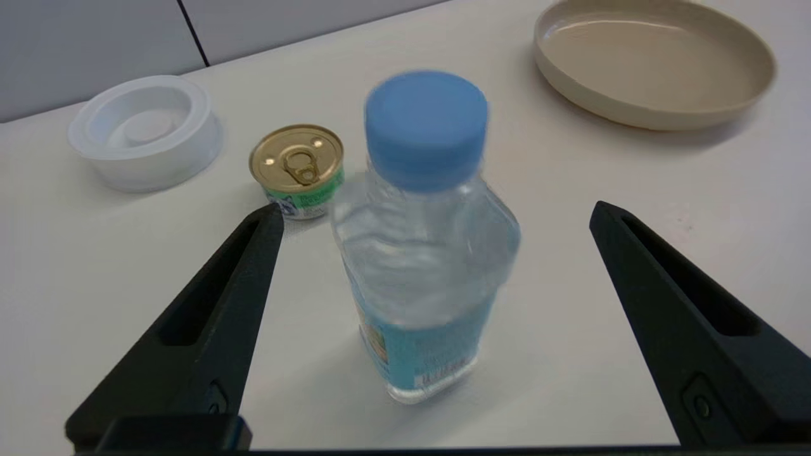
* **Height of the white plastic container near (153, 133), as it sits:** 4 cm
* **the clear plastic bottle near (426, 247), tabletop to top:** 18 cm
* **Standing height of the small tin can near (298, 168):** 4 cm
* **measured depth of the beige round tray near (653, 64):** 42 cm
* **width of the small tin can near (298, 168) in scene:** 7 cm
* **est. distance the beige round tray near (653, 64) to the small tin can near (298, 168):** 37 cm
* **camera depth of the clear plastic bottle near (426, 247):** 12 cm
